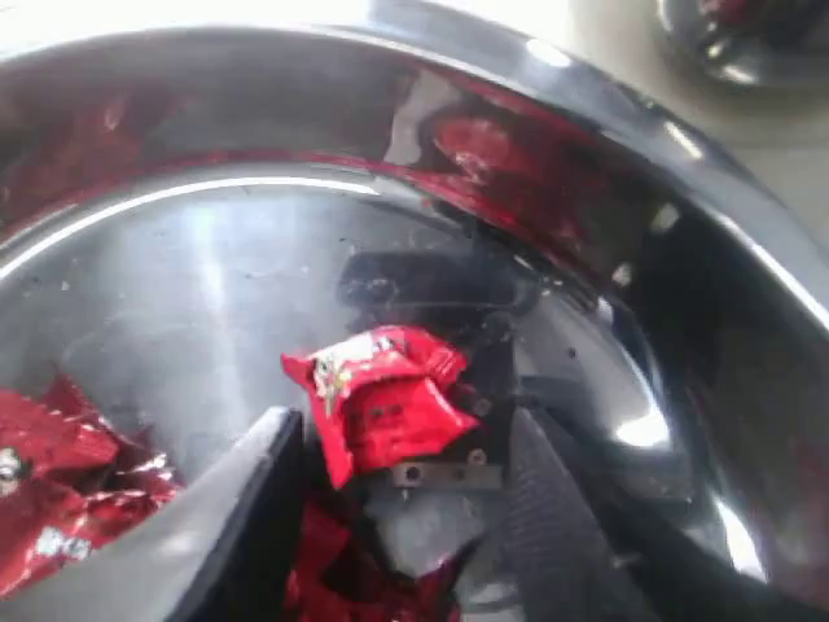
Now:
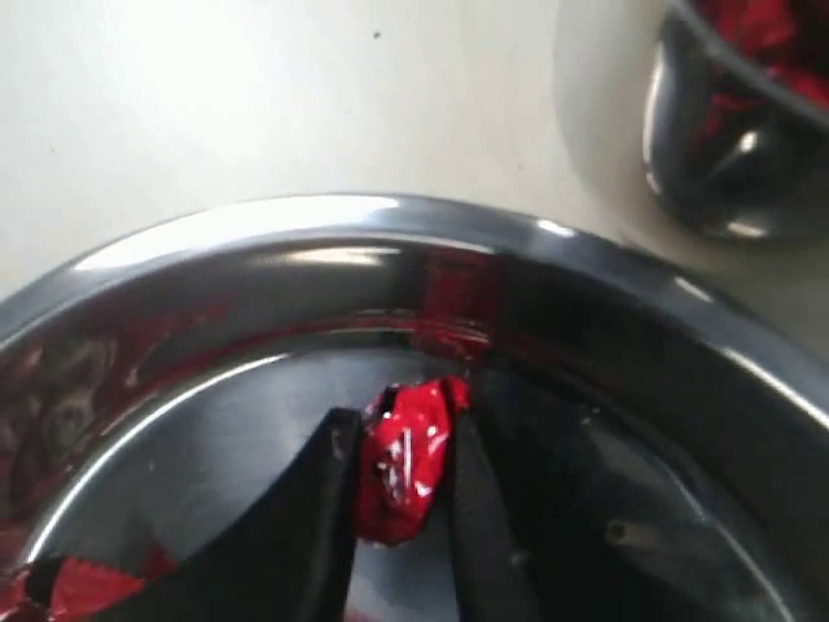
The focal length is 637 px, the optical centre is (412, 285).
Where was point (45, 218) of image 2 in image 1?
out of view
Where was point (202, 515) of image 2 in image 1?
[119, 345]
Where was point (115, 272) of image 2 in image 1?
[30, 39]
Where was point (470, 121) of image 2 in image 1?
out of view
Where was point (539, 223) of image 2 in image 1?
[533, 48]
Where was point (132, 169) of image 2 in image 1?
out of view
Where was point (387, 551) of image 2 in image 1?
on the gripper
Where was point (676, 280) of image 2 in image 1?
[669, 129]
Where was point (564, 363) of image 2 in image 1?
[528, 221]
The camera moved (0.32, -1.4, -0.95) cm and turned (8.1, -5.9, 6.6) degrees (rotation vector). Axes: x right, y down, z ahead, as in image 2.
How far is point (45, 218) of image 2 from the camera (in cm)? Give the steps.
Same point in image 1: out of view, so can't triangulate
Depth: about 16.1 cm
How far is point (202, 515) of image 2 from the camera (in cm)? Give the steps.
Same point in image 1: (119, 345)
Lens distortion: small
With the camera's turn undone = (119, 345) rotated by (-8.1, 5.9, -6.6) degrees = (202, 463)
Disparity in y = 463 - 515 = -52 px
Pixels from centre = 463 - 285 = 178 px
Depth = (focal length * move down - pixels from centre * move ahead) / disparity = (637 * (-1.4) - 178 * (-0.95)) / (-52) = (-891.8 - (-169.1)) / (-52) = -722.7 / (-52) = 13.9 cm
